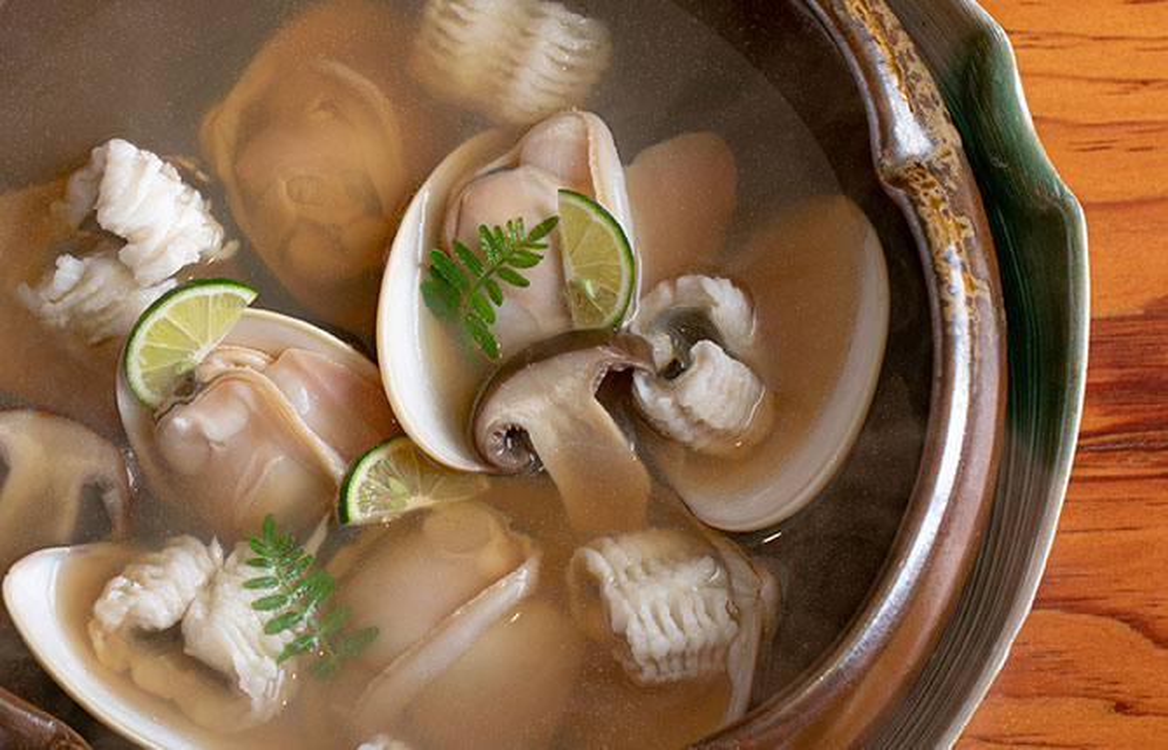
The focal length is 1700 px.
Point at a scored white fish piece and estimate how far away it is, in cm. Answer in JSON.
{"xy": [239, 639], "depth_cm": 36.0}
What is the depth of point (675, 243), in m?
0.388
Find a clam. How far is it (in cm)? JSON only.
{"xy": [457, 215], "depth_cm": 38.3}
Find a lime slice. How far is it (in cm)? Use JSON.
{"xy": [400, 484], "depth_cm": 37.6}
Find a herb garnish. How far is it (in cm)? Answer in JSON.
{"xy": [300, 602], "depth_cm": 36.8}
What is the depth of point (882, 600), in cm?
33.1
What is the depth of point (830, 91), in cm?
36.5
